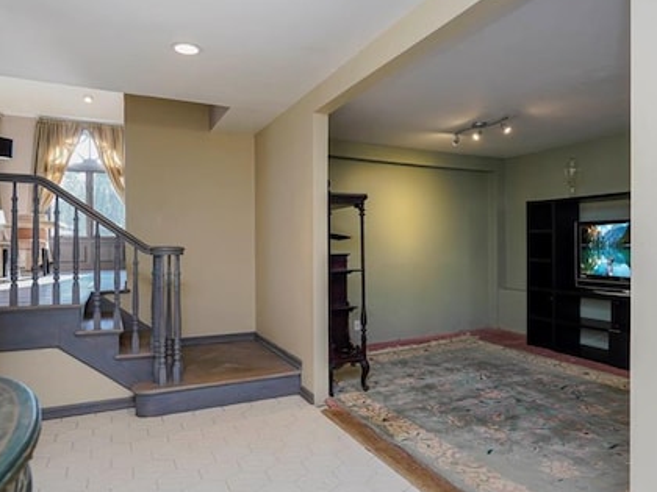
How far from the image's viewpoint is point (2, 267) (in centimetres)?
585

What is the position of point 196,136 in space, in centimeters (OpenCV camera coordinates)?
(-135, -113, 477)

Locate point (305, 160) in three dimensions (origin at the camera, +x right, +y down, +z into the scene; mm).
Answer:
(-171, -683, 3624)

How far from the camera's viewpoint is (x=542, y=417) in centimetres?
319

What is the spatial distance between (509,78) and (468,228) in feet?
10.3

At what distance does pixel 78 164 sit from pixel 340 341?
232 inches

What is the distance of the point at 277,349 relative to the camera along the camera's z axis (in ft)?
14.3

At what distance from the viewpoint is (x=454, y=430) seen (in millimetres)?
3003

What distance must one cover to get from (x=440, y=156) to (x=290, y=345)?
3.08m

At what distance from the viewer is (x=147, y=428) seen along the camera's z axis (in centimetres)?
318

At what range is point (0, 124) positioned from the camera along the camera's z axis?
717cm

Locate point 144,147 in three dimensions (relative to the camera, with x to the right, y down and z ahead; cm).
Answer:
(-179, -97, 457)

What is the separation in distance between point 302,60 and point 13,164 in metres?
6.46

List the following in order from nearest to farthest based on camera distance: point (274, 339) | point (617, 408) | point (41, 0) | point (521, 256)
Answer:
point (41, 0), point (617, 408), point (274, 339), point (521, 256)

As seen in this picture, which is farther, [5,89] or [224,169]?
[5,89]

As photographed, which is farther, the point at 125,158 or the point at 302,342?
the point at 125,158

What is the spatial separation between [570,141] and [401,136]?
1.99 metres

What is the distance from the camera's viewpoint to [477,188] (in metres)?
6.14

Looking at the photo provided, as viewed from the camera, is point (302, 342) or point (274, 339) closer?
point (302, 342)

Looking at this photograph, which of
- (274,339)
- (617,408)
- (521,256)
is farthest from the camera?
(521,256)

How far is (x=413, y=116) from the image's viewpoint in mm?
4108

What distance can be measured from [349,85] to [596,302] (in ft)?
13.1

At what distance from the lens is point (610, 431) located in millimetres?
2917
